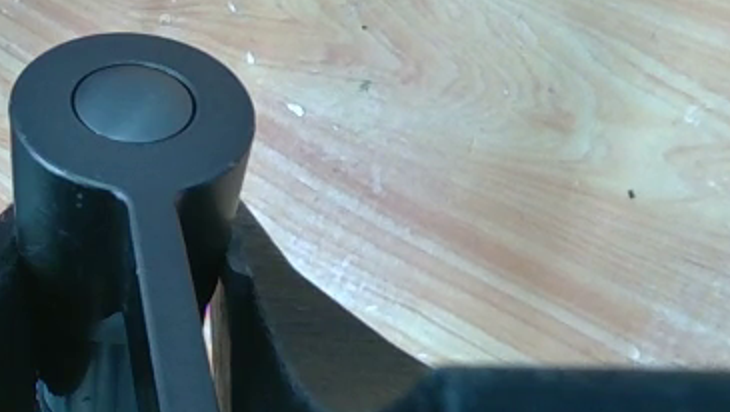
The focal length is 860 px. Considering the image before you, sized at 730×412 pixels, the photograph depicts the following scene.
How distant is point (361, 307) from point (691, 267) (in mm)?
97

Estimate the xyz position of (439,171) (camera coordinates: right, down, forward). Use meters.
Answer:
(0.022, -0.012, 0.292)

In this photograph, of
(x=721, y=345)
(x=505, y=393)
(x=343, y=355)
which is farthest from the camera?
(x=721, y=345)

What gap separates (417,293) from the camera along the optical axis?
29.4 cm

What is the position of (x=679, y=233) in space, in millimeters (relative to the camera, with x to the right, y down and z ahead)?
(87, 6, 275)

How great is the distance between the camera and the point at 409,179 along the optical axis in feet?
0.97

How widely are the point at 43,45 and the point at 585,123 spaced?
0.681ft

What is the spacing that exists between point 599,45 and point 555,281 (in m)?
0.07

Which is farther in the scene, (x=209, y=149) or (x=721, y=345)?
(x=721, y=345)

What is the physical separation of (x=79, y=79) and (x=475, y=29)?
0.20 meters

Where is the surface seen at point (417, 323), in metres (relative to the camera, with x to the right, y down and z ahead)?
(0.015, 0.037, 0.294)

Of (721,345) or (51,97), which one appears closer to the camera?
(51,97)

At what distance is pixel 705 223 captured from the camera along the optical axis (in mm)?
274

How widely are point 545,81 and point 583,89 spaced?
1.1cm

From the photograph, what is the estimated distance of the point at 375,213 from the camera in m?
0.30

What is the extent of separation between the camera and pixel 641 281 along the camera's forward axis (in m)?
0.28

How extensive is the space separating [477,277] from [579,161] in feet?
0.15

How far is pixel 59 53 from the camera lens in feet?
0.34

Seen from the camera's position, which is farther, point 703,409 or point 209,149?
point 209,149

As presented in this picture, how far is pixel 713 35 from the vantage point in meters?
0.27

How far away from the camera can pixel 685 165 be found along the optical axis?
27.5 centimetres

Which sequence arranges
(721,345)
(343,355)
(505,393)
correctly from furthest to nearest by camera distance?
(721,345)
(343,355)
(505,393)

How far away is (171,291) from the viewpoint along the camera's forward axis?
90mm
